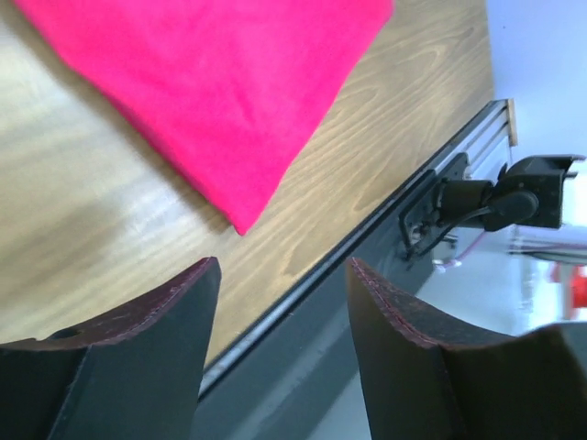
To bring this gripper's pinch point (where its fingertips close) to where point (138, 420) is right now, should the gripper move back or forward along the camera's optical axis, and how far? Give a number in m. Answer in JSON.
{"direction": "back", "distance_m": 0.075}

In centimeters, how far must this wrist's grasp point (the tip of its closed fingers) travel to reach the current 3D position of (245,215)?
11.0

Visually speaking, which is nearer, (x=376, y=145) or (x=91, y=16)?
(x=91, y=16)

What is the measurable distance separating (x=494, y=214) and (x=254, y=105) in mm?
306

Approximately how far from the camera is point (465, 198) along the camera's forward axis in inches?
17.04

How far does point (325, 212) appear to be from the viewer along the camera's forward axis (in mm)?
335

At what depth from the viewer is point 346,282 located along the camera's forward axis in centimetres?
36.4

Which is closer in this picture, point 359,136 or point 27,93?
point 27,93

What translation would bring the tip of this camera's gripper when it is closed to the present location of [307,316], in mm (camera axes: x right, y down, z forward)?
(16, 67, 178)

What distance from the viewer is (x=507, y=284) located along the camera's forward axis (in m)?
0.69

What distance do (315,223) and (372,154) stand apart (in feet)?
0.36

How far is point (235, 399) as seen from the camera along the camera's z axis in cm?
27.6

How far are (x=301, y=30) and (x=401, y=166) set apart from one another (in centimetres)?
20.4

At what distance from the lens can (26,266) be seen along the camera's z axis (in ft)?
0.59

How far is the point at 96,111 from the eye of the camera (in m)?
0.20

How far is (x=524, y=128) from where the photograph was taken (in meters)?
0.66

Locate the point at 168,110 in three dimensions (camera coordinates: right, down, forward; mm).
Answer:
(-75, -67, 209)

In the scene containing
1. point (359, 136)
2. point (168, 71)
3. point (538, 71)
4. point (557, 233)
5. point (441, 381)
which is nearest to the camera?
point (441, 381)

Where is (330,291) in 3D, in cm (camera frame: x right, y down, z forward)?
(3.3, 6.4, 34.8)

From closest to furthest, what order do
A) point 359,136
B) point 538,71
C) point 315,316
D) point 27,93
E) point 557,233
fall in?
point 27,93
point 315,316
point 359,136
point 538,71
point 557,233

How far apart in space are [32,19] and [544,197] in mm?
437

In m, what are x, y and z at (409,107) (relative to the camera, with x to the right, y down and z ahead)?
(0.135, -0.140, 0.424)

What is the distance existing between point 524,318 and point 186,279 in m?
0.87

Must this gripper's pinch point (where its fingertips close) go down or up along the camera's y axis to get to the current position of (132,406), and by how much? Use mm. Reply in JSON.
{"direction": "down", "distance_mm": 20}

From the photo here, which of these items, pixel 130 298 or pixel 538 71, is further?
pixel 538 71

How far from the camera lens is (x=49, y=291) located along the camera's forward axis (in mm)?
189

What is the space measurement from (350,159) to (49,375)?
0.33 metres
